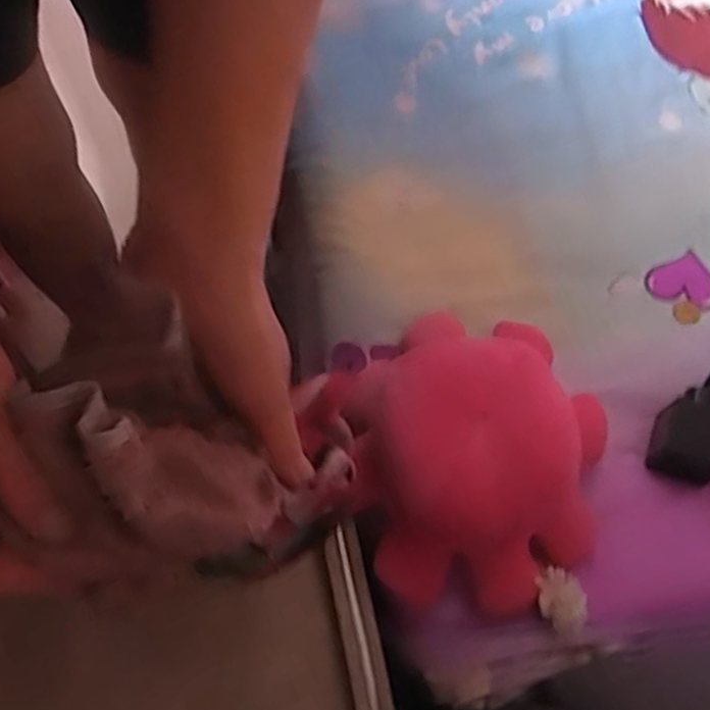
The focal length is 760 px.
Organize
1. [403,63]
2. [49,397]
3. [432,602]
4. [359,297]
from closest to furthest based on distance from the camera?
[49,397]
[432,602]
[359,297]
[403,63]

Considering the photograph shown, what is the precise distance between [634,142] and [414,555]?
40.7cm

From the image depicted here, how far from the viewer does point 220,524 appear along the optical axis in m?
0.286

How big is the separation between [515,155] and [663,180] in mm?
127

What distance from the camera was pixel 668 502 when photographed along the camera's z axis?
565 millimetres

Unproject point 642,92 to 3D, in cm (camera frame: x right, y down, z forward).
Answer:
(25.0, -22.9, 68.7)

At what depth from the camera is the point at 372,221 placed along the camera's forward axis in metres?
0.626

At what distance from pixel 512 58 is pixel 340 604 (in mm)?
483

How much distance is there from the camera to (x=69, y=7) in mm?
630

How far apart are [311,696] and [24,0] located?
0.561 metres

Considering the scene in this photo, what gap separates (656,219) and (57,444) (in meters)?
0.542

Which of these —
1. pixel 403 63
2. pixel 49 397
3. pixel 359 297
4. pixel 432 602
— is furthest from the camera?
pixel 403 63

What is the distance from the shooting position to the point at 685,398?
0.566m

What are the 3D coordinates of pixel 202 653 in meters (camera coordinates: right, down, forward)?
(-0.107, 0.210, 0.523)

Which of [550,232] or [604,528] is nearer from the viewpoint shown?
[604,528]

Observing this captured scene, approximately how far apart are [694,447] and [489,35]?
39.5 cm

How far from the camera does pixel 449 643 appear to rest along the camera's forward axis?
49.3 centimetres

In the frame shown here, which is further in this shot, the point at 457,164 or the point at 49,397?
the point at 457,164

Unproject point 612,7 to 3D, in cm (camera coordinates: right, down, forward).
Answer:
(23.3, -31.5, 71.6)

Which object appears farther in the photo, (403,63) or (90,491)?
(403,63)

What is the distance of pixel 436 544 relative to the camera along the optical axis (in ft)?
1.648

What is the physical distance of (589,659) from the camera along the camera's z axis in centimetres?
49.8

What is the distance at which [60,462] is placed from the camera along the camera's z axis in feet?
0.858
